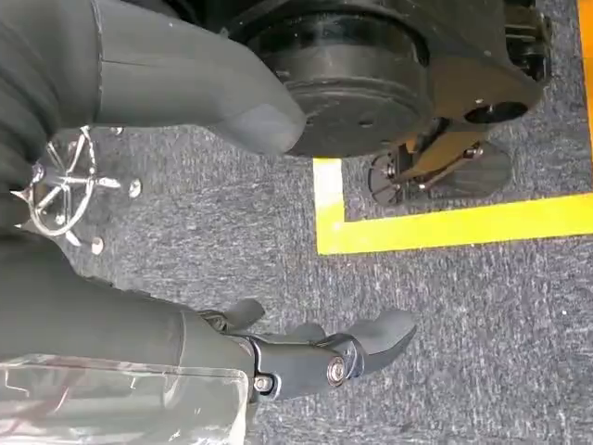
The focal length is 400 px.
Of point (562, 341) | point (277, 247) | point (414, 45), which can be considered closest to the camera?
point (414, 45)

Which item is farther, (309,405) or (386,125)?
(309,405)

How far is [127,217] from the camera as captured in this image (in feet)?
3.588

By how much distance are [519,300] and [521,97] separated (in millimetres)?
440

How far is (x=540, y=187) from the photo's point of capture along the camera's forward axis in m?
0.633

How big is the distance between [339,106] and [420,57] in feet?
0.201

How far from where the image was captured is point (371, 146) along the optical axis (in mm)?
245

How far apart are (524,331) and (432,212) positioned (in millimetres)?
243

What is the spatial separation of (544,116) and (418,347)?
1.446 ft

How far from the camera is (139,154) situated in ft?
3.630

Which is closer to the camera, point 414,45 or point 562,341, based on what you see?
point 414,45

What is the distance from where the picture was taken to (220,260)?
0.932 metres

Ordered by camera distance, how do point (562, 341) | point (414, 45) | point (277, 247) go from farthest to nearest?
point (277, 247), point (562, 341), point (414, 45)

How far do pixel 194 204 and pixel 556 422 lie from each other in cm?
83.6

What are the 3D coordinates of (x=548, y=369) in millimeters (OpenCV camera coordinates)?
(389, 227, 603)

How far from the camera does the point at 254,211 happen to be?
904 millimetres

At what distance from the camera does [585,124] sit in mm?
613

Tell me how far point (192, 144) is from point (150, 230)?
24.9 centimetres

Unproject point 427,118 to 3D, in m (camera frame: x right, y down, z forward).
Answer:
(0.073, -0.058, 0.222)

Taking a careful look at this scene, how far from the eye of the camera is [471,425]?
25.30 inches

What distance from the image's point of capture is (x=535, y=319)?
2.032 feet

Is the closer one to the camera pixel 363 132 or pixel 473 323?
pixel 363 132

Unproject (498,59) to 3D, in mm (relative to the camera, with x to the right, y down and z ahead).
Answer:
(127, -102, 248)
